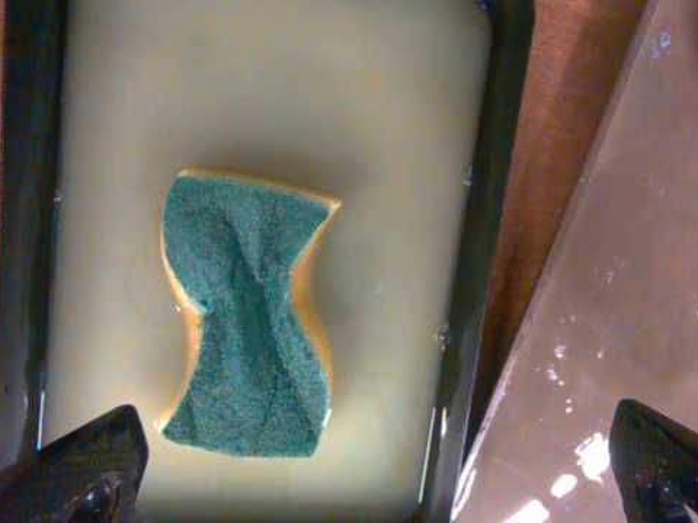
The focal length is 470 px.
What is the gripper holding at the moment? The gripper isn't holding anything.
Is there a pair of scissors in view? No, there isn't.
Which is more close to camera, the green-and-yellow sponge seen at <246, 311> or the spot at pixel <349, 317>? green-and-yellow sponge seen at <246, 311>
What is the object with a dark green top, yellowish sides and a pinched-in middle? It is a scrubbing sponge.
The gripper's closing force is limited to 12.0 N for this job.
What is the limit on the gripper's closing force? 12.0 N
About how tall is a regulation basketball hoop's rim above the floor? About 3.05 metres (10 feet)
